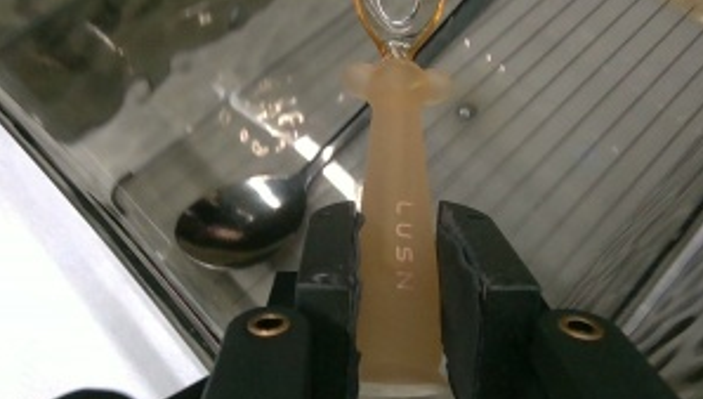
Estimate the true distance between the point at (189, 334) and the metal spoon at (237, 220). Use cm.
They're about 4.2 cm apart.
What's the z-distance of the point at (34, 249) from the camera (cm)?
About 19.0 cm from the camera.
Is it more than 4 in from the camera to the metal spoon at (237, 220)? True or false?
True
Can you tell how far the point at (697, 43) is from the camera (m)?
Somewhere near 0.226 m.
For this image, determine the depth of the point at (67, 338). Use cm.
About 17.7 cm from the camera.
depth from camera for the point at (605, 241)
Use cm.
Approximately 18.8 cm.
